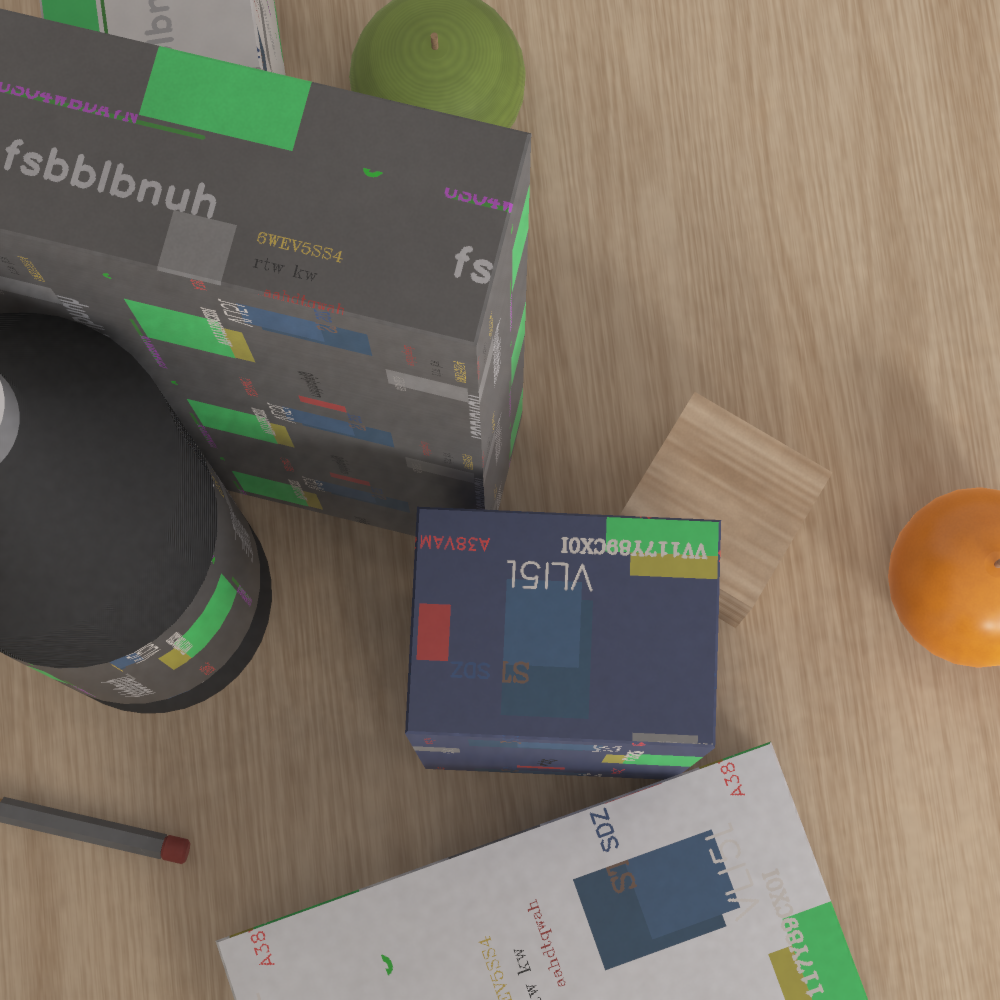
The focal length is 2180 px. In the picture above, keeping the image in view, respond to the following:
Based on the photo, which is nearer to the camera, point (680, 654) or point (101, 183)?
point (101, 183)

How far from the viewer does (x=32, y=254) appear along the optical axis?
531mm

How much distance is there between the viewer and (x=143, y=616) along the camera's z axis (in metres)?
0.61

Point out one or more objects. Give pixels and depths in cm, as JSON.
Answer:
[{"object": "block", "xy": [732, 491], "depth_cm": 75.9}]

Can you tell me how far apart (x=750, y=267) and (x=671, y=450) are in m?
0.11

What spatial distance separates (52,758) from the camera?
2.619ft

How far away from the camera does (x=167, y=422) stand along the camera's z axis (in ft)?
1.91

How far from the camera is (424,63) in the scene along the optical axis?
2.572ft

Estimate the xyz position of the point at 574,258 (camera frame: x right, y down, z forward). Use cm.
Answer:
(2.8, -9.2, 83.3)

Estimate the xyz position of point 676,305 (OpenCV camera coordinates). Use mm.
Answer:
(67, -74, 829)

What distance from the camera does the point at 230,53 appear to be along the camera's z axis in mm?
681

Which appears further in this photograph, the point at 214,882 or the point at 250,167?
the point at 214,882

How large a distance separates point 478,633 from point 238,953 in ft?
0.58

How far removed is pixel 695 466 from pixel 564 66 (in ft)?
0.60

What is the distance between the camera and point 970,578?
75.1 centimetres

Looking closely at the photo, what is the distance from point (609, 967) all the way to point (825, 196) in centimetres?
30.4

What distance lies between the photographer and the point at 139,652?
2.146 ft

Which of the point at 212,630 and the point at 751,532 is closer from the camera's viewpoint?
the point at 212,630
